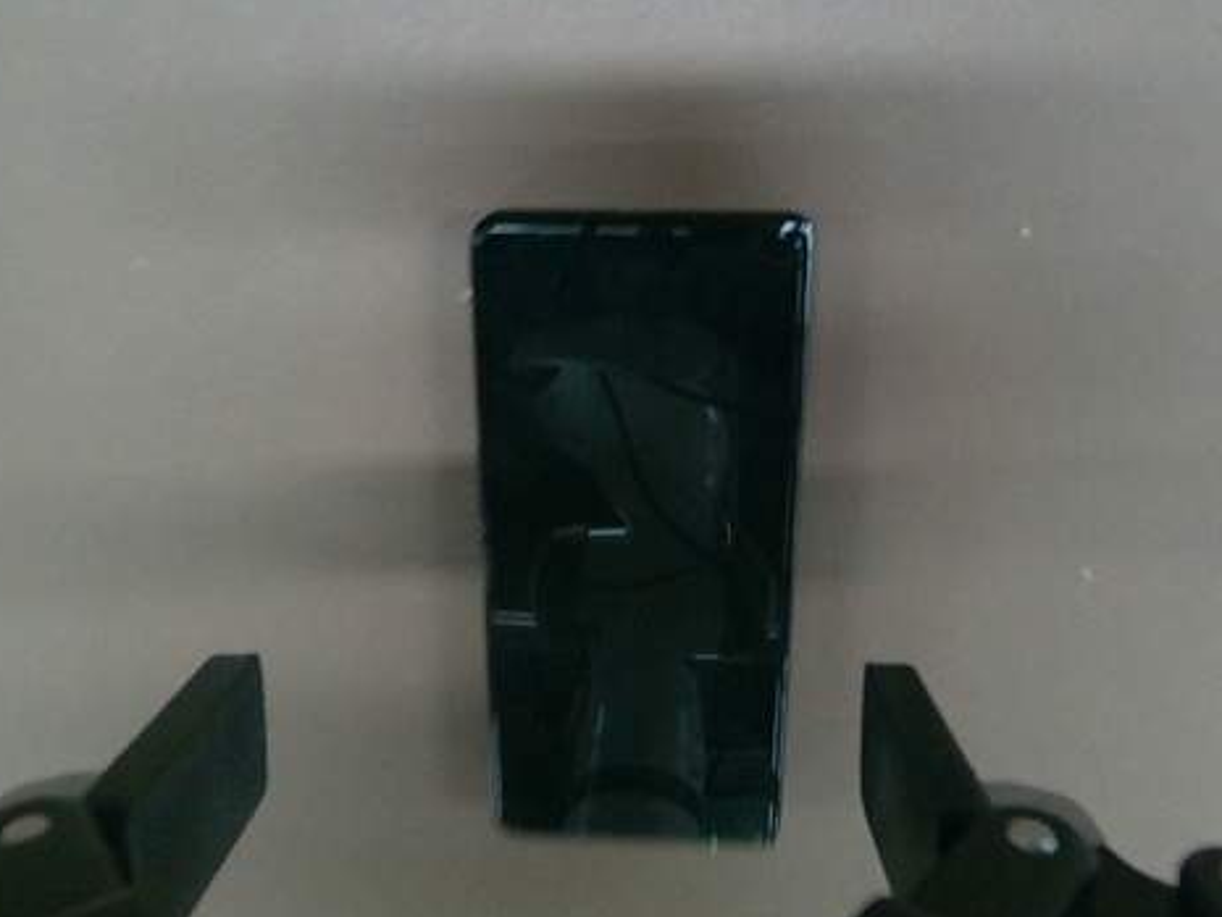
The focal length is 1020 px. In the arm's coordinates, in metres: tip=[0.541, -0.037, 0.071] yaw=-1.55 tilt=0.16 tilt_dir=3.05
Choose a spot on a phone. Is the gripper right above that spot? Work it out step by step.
Phone: at (639, 500)
Where the gripper would land: (592, 513)
Gap right in the image ~ 0.011 m
Gap up in the image ~ 0.004 m
Image right, in the arm's axes = (cos(yaw), sin(yaw)) = (cos(-1.55), sin(-1.55)) = (0.021, -1.000)
Image up, in the arm's axes = (-sin(yaw), cos(yaw)) = (1.000, 0.021)
Move = gap right * image right + gap up * image up = 0.011 * (0.021, -1.000) + 0.004 * (1.000, 0.021) = (0.004, -0.011) m
New position = tip + move = (0.541, -0.037) + (0.004, -0.011) = (0.545, -0.048) m
Length of the move = sqrt(0.004**2 + (-0.011)**2) = 0.012 m
Lined up (within 0.02 m)? 0.012 < 0.02, so yes
